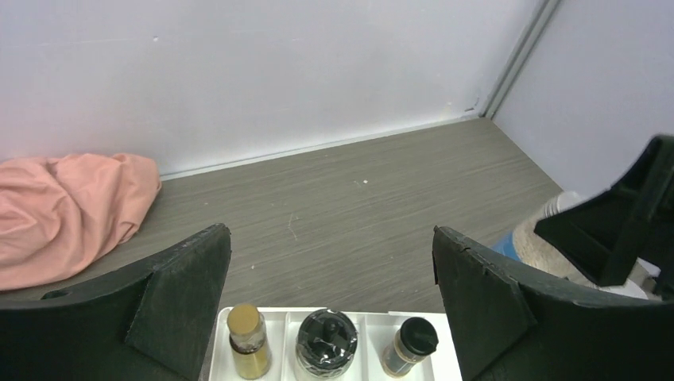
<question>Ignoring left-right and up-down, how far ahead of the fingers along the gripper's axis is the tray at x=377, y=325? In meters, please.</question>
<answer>0.08 meters ahead.</answer>
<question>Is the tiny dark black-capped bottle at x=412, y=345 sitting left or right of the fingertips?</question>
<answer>right</answer>
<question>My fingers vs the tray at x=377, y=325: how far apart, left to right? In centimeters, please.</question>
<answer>Around 6 centimeters right.</answer>
